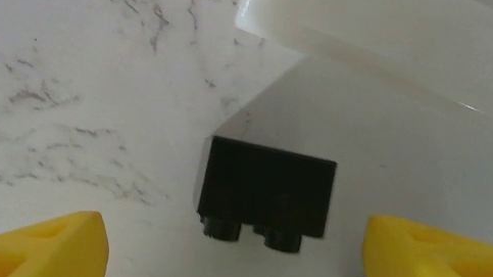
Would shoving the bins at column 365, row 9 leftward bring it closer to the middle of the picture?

yes

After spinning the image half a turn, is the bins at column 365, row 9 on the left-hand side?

yes

